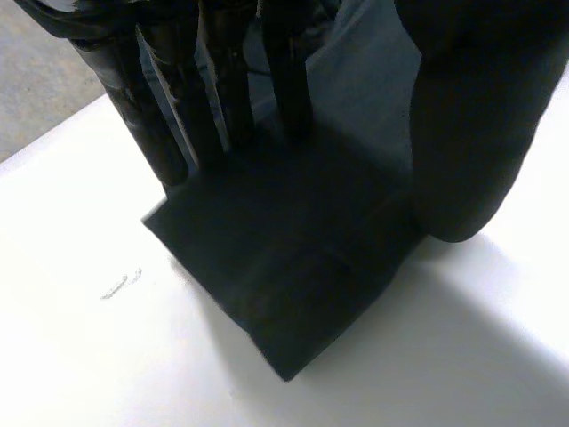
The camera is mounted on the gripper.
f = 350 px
**Find the distance between the surface at (3, 114) and the camera. Measure in m.**
About 0.571m.

**what's the real distance the surface at (31, 113) to the surface at (38, 52)
Measure in m.**
I get 0.101m.

**From the surface at (31, 140), how far is the surface at (13, 122) in m?**
0.036m

